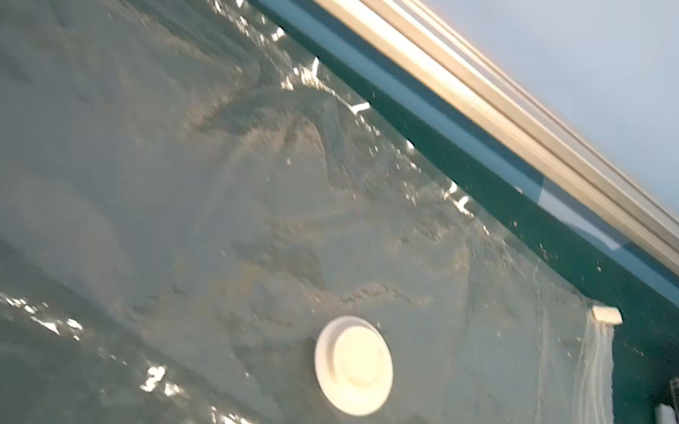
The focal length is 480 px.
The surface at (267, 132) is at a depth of 29.8 centimeters.
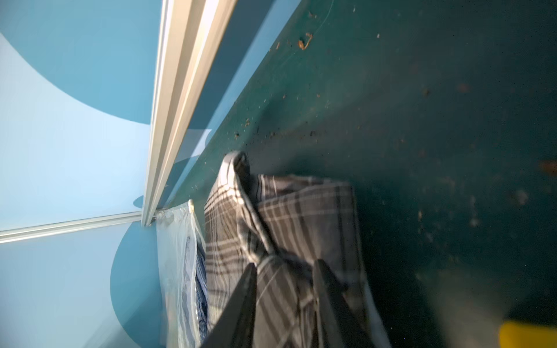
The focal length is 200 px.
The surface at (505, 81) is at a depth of 7.0 centimeters.
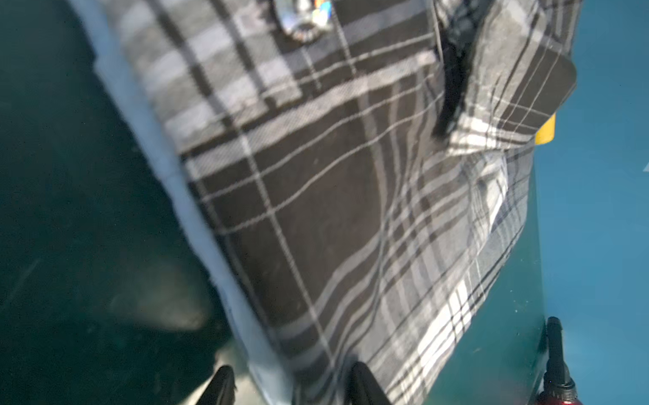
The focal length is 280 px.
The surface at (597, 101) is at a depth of 30.5 centimeters.
